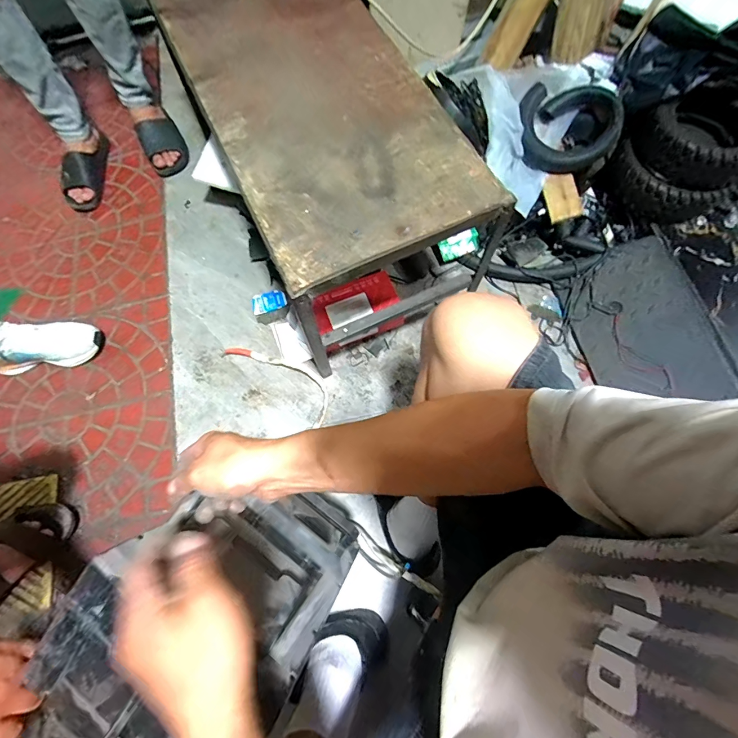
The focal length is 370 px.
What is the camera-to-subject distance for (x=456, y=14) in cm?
89.0

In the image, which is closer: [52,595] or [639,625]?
[639,625]

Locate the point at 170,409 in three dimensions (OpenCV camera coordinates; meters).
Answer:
(-0.429, 0.087, 0.794)

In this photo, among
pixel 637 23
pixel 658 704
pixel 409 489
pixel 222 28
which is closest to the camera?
pixel 658 704

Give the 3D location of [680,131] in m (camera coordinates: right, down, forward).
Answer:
(0.762, -0.581, 0.900)

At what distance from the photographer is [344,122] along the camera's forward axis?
0.57m

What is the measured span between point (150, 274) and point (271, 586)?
0.81 m

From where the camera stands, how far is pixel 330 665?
1.785 feet

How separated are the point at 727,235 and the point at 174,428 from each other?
4.467ft

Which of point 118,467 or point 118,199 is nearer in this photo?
point 118,467

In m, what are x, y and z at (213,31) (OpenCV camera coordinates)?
(-0.268, -0.580, 0.633)

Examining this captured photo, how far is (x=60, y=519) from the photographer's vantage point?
2.351 feet

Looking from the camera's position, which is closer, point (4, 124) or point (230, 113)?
point (230, 113)

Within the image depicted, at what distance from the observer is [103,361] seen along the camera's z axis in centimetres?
84.7

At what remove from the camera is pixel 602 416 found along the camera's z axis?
0.26 metres

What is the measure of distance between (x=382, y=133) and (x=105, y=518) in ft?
2.88

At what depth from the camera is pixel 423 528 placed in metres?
0.57

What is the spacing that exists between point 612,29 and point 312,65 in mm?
810

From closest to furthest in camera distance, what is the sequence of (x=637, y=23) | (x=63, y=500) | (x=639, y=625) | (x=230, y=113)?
(x=639, y=625) < (x=230, y=113) < (x=63, y=500) < (x=637, y=23)

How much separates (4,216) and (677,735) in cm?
156.3

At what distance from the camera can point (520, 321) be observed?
385mm

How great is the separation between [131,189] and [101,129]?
0.27 metres

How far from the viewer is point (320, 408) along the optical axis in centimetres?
79.7
